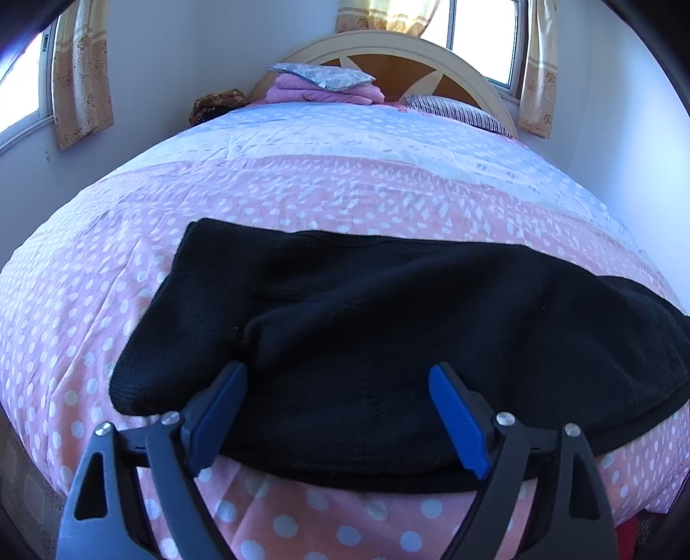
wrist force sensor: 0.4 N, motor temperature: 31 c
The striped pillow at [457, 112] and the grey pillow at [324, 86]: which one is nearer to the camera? the grey pillow
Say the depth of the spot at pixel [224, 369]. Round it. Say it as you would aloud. ten centimetres
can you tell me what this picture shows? a gripper with blue-padded fingers is over a black piece of fabric lying on a bed with a polka-dot cover, with pillows, a headboard and curtained windows behind it.
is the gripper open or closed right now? the gripper is open, with its two fingers spread apart.
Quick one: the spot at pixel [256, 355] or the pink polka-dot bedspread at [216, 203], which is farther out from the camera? the pink polka-dot bedspread at [216, 203]
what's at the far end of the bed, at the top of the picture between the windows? that's a rounded wooden headboard.
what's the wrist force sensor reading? the wrist force sensor reads 0.4 N.
